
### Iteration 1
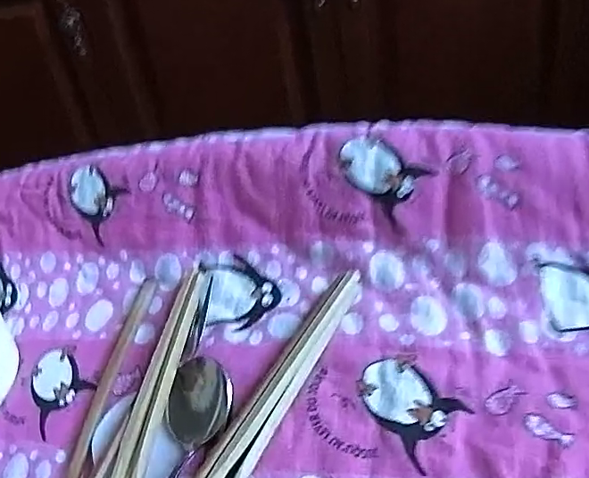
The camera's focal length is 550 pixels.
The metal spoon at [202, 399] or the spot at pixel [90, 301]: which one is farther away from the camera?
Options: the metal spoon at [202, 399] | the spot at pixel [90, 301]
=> the spot at pixel [90, 301]
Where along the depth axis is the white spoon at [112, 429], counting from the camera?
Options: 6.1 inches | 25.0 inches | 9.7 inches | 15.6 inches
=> 9.7 inches

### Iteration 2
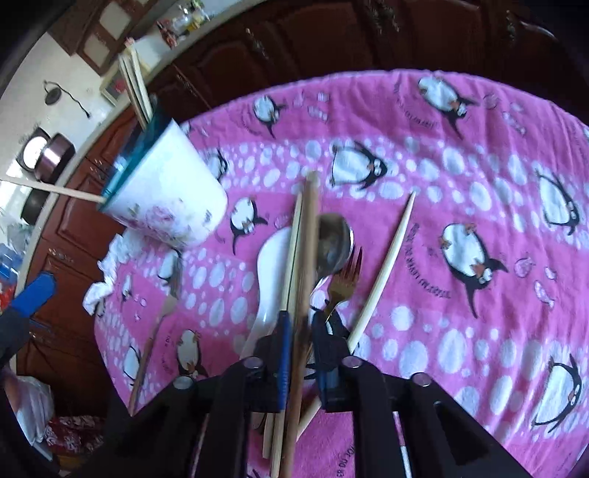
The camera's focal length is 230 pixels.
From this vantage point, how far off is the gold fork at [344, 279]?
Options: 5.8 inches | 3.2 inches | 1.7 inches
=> 5.8 inches
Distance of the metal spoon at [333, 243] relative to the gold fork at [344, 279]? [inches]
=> 1.0 inches
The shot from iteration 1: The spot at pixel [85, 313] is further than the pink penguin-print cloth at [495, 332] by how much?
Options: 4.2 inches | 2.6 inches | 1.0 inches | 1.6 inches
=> 2.6 inches
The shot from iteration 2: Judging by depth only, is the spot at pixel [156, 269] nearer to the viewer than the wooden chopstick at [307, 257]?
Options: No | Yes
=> No
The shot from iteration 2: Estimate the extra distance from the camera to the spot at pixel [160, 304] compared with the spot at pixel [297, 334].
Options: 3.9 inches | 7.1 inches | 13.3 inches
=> 3.9 inches
